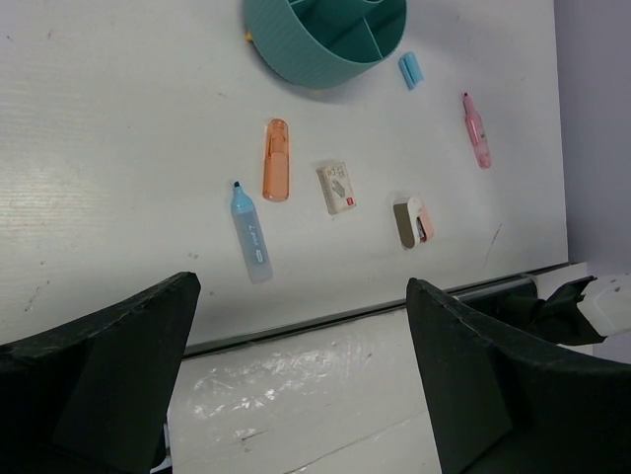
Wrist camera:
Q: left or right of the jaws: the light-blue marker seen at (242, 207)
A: left
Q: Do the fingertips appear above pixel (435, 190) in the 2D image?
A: Nope
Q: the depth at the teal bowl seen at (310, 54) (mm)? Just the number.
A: 347
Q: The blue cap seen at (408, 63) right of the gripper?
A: Yep
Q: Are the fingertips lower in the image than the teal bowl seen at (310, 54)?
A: Yep
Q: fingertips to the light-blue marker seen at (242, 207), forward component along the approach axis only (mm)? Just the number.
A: 183
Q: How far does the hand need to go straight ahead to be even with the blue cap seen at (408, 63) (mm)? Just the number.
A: 411
